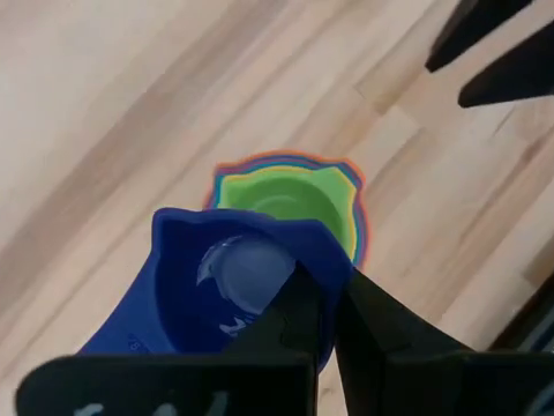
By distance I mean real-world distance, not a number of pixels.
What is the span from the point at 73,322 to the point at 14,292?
0.04m

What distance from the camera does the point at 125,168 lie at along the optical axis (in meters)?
0.23

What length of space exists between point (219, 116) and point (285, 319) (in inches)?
7.37

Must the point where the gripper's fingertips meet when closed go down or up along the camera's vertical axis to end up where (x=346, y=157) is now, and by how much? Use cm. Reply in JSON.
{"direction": "up", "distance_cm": 5.1}

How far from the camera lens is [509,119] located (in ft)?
0.80

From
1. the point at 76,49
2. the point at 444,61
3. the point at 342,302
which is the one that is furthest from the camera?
the point at 76,49

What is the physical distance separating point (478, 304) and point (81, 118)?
280 mm

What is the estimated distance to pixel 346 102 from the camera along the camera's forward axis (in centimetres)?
23.9

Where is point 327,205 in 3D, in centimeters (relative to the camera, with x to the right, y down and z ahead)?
(3.2, -0.2, 23.9)

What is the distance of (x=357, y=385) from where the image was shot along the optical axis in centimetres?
7.7

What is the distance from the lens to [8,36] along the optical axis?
0.23 m

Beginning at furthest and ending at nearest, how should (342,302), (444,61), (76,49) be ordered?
1. (76,49)
2. (444,61)
3. (342,302)

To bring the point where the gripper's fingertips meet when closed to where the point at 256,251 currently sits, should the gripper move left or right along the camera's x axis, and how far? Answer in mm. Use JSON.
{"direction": "left", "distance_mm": 20}

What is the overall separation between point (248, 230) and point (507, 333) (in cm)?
22.6

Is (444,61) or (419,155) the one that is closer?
(444,61)

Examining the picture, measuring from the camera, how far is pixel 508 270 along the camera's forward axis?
24.4 cm

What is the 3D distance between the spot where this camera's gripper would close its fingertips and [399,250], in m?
0.15

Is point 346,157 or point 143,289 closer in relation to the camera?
point 143,289

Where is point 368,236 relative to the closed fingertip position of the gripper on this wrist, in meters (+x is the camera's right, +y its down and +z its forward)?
(0.045, -0.001, 0.132)

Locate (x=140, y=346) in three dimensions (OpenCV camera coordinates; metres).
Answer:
(-0.036, 0.036, 0.100)

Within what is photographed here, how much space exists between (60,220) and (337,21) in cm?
21.2

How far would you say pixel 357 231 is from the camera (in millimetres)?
240

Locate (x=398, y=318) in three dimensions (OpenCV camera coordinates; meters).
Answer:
(0.023, 0.021, 0.069)

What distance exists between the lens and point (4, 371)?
0.765 ft

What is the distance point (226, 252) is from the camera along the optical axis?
115 mm

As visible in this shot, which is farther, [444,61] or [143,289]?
[444,61]

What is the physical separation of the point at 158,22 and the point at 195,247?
181 millimetres
